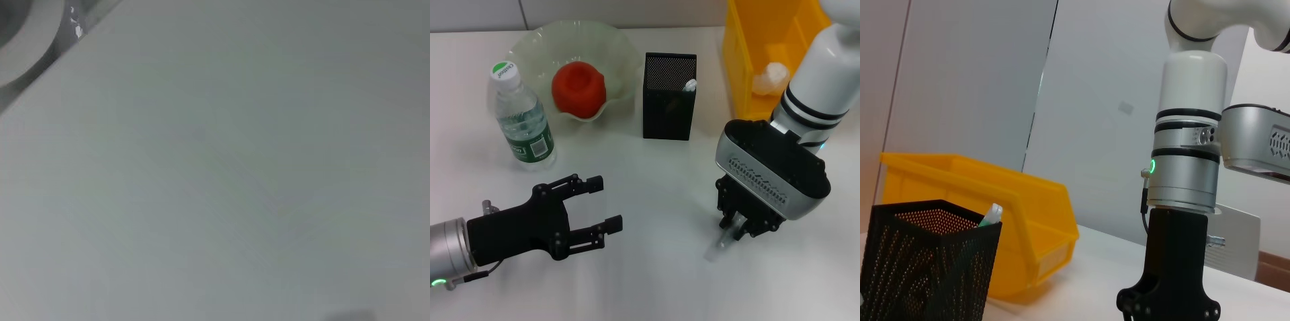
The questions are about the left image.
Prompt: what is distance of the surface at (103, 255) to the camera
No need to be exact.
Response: roughly 8 inches

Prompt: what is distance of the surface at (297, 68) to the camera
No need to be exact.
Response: roughly 9 inches

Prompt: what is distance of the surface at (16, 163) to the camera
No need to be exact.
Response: roughly 8 inches

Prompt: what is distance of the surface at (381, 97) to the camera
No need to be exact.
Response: roughly 9 inches

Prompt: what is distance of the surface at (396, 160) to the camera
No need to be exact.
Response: roughly 8 inches

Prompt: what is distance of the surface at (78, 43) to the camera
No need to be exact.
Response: roughly 9 inches

